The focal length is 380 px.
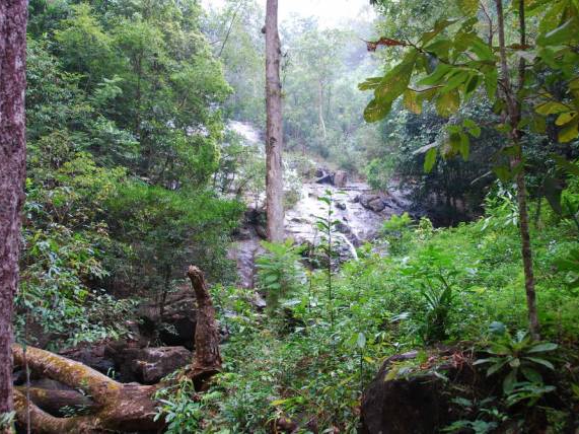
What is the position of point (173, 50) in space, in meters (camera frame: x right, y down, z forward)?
(-3.53, -5.11, 11.72)

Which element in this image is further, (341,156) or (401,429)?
(341,156)

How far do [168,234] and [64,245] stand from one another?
7.61 ft

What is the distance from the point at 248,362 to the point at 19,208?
2.30m

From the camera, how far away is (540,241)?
3.22 m

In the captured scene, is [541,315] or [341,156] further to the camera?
[341,156]

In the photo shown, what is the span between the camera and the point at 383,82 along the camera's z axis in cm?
123

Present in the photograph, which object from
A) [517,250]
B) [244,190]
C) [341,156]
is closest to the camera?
[517,250]

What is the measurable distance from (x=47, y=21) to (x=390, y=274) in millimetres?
11154

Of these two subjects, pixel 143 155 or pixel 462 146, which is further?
pixel 143 155

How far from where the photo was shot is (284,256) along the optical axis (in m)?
4.49

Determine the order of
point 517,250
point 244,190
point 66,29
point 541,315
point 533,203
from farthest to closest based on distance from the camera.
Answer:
point 244,190
point 66,29
point 533,203
point 517,250
point 541,315

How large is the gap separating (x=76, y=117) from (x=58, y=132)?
8.37ft

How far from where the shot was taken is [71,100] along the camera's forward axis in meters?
8.33

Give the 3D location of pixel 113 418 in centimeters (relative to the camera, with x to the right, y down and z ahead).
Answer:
(-153, 175, 335)

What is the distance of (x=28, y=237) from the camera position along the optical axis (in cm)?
413

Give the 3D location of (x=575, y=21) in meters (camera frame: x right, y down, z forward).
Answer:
(0.75, -0.51, 0.97)

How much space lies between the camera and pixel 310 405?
2339 mm

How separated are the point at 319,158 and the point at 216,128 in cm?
1445

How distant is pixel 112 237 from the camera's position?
6.82m

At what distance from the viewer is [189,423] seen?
107 inches

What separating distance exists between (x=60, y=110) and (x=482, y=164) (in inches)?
401

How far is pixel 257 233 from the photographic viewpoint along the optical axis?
13.5 metres
